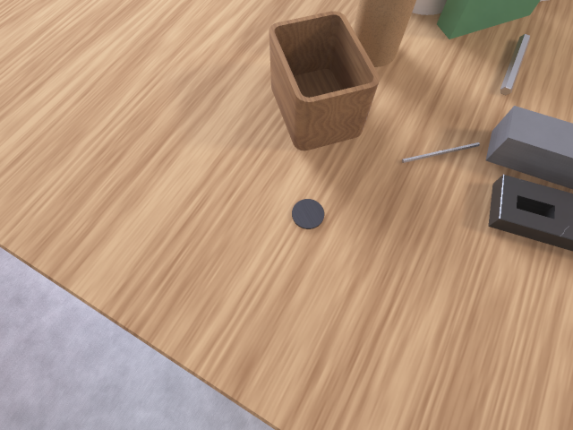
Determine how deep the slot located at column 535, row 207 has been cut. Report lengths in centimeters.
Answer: about 1.2cm
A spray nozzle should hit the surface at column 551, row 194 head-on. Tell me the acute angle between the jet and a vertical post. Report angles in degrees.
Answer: about 0 degrees
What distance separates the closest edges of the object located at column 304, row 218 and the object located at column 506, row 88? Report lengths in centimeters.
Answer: about 19.9cm
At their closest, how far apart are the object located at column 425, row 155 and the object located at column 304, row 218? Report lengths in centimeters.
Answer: about 7.8cm
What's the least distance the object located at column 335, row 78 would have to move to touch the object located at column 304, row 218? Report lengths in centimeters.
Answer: about 4.5cm
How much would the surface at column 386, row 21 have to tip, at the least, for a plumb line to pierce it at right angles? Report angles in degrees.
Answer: about 89 degrees
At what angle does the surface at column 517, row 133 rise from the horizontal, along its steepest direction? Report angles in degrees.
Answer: about 0 degrees
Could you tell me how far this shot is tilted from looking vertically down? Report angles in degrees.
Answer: about 24 degrees
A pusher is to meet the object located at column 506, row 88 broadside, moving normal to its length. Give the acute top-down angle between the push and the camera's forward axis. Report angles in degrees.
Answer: about 62 degrees
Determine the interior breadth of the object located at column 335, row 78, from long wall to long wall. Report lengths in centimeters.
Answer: about 5.4cm
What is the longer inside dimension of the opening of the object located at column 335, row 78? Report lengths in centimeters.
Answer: about 7.3cm
